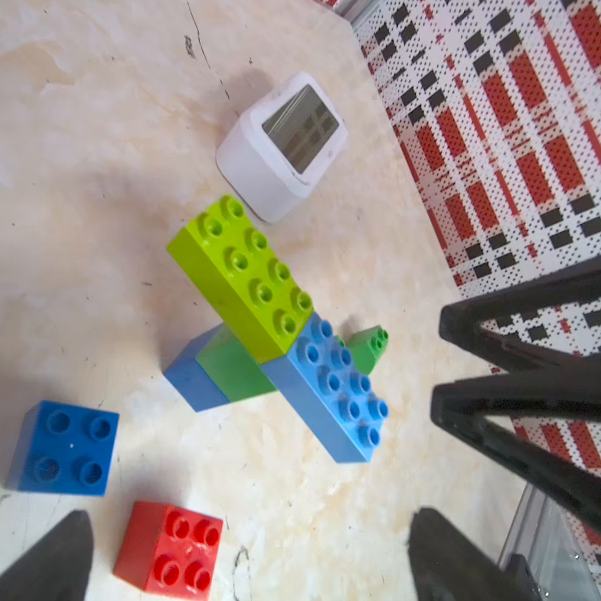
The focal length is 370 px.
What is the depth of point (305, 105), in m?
0.326
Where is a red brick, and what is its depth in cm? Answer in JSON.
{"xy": [168, 552], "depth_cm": 15.9}
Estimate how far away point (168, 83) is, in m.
0.294
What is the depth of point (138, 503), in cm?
18.8
